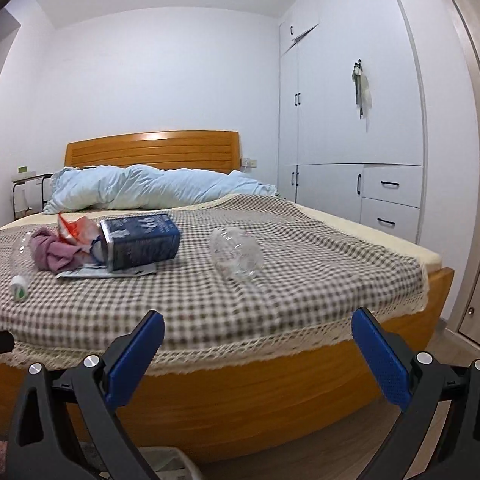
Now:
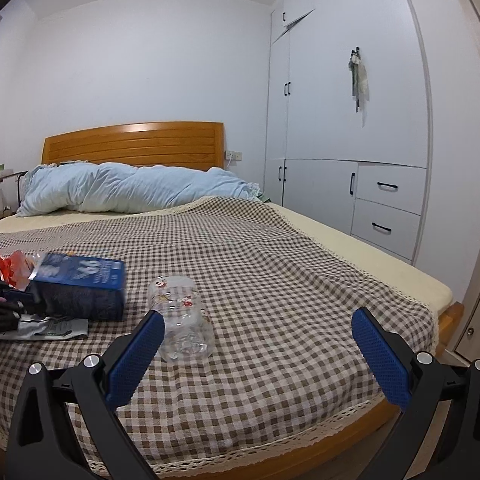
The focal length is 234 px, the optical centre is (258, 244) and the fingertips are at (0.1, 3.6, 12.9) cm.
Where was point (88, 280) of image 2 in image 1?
[156, 232]
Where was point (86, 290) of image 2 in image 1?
[157, 238]
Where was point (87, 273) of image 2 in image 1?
[150, 227]
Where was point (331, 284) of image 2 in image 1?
[340, 243]
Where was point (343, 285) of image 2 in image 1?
[349, 243]
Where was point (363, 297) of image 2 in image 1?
[364, 249]
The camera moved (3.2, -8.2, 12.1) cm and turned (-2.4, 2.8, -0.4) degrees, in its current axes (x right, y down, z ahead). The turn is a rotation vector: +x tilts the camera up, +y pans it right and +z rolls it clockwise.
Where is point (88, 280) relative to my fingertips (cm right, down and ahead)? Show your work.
In image 1: (156, 232)
Lens distortion: too large to triangulate
Estimated depth ≈ 22.7 cm
Right of the camera ≈ -20.7 cm
Down from the camera ≈ 4.5 cm
From the fingertips = (right, down, depth) - fingertips = (-20.7, 4.5, 22.7) - (0.1, 3.6, 12.9) = (-20.8, 0.9, 9.8) cm
If I closed now, would that point be between the fingertips? no
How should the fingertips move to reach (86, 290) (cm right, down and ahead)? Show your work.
In image 1: (157, 238)
Lens distortion: too large to triangulate
Estimated depth ≈ 22.0 cm
Right of the camera ≈ -20.5 cm
Down from the camera ≈ 5.6 cm
From the fingertips = (right, down, depth) - fingertips = (-20.5, 5.6, 22.0) - (0.1, 3.6, 12.9) = (-20.6, 2.0, 9.1) cm
If I closed now, would that point be between the fingertips? no
